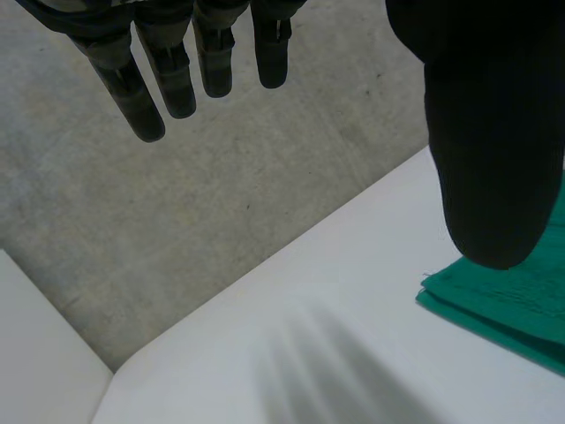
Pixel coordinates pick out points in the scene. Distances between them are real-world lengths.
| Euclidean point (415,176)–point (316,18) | 33.2 cm |
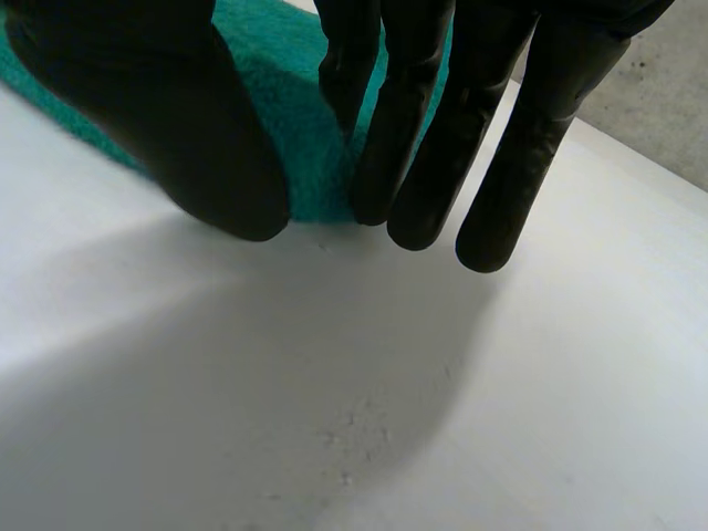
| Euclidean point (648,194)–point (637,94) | 15.2 cm |
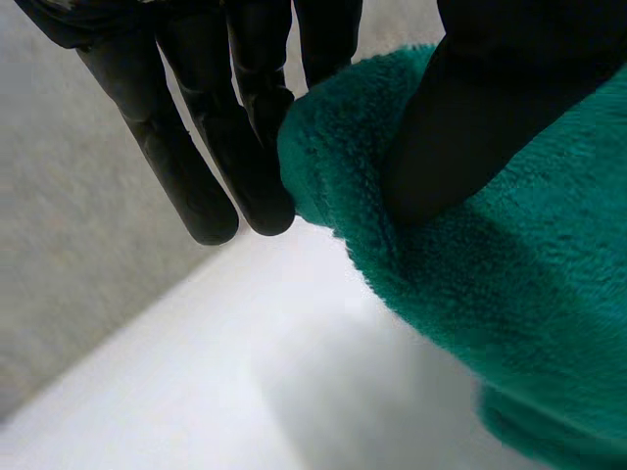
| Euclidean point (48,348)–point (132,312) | 13.2 cm |
